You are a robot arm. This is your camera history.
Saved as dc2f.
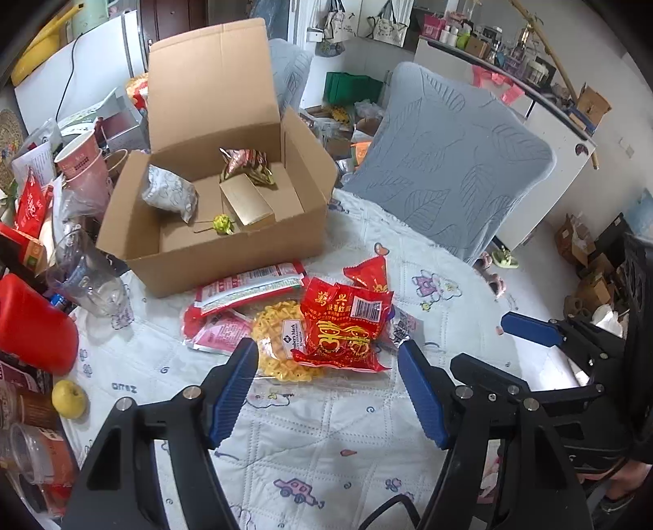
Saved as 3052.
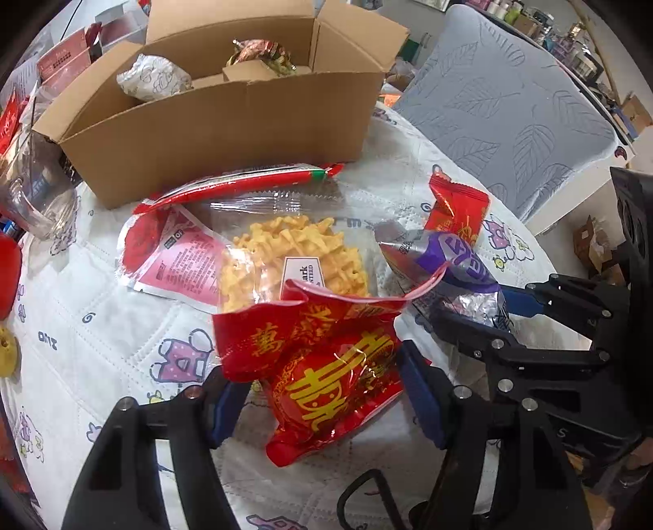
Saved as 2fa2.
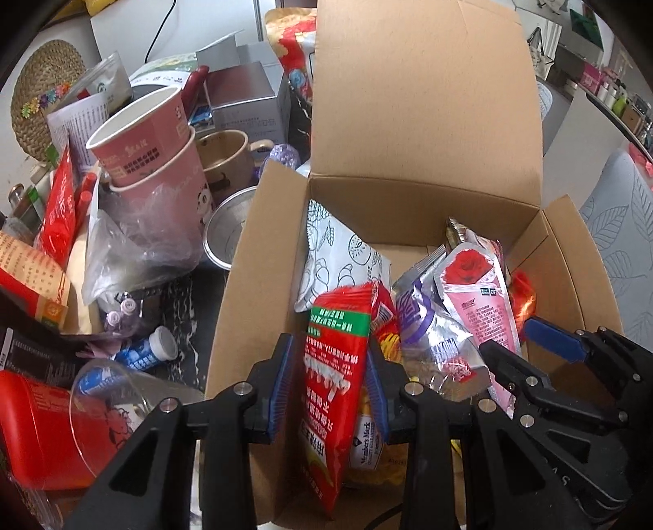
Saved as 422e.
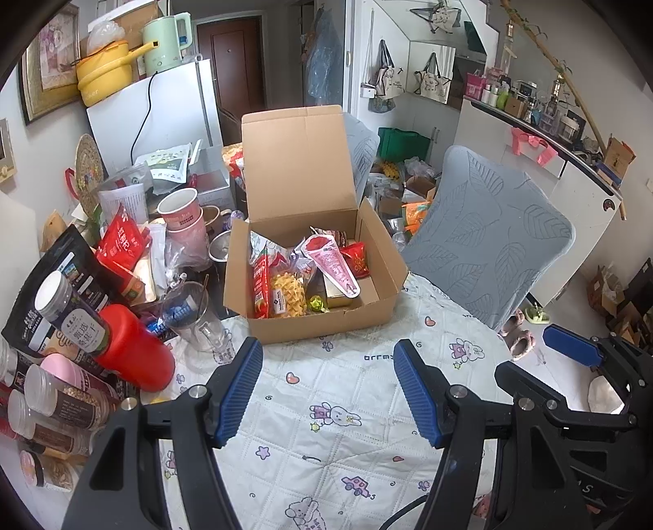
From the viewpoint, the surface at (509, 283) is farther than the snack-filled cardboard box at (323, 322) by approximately 6.9 inches.
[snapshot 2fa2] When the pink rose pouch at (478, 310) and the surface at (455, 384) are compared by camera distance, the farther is the pink rose pouch at (478, 310).
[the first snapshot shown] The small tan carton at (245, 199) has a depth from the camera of 12.4 inches.
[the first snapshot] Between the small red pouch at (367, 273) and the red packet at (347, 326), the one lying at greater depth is the small red pouch.
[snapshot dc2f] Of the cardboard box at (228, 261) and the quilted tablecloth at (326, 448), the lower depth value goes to the quilted tablecloth.
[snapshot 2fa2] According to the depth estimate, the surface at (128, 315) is 5.6 inches from the camera.
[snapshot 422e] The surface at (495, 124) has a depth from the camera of 40.6 inches.
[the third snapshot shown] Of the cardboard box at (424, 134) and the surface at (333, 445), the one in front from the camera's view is the surface at (333, 445).
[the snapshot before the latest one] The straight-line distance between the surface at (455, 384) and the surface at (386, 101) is 8.1 inches.
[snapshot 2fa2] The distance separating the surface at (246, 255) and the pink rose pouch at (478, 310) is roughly 6.5 inches.
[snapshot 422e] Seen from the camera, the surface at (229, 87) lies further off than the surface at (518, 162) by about 62.0 inches.
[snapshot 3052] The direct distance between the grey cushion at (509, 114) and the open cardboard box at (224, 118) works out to 20.2 inches.
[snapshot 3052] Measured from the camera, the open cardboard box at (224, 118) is 4.7 inches away.
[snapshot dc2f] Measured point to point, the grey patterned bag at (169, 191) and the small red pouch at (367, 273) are 11.6 inches apart.
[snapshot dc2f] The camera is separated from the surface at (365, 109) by 61.1 inches.
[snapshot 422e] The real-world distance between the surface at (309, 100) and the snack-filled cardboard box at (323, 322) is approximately 83.3 inches.
